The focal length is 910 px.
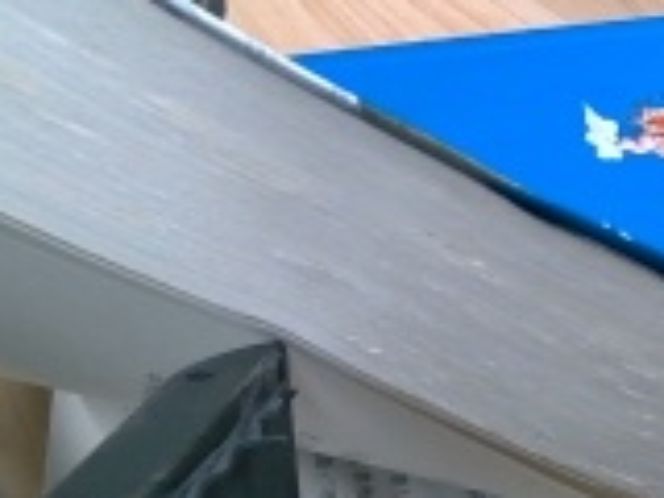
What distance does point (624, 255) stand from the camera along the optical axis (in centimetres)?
10.8

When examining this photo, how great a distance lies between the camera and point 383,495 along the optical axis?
0.583ft

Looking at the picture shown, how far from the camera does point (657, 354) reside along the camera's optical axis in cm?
11.1

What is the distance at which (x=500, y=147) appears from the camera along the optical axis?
19.8 cm

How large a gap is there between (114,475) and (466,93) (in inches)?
6.14

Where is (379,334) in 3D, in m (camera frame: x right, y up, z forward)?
(0.006, -0.011, 0.115)

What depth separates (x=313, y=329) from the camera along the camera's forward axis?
116 mm

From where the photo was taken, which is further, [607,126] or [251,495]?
[607,126]

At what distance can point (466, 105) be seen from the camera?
8.21 inches

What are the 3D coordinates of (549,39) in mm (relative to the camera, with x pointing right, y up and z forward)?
(54, 52, 222)

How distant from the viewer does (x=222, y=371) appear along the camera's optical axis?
0.294 feet

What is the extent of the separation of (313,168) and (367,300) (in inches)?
0.68

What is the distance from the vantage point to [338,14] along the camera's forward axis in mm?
290

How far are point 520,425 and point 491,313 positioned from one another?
0.052 ft

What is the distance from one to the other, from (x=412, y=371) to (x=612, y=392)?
0.086ft

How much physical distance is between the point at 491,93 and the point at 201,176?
113 millimetres

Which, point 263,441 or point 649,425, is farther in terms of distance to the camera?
point 649,425

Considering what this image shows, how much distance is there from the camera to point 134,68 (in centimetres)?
11.3

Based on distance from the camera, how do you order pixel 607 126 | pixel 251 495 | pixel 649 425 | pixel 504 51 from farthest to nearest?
pixel 504 51 → pixel 607 126 → pixel 649 425 → pixel 251 495

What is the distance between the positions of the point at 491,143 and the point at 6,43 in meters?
0.11

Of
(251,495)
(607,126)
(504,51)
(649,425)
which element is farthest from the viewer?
(504,51)

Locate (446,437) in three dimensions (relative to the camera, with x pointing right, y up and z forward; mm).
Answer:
(15, -26, 121)

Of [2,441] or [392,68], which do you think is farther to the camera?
[392,68]
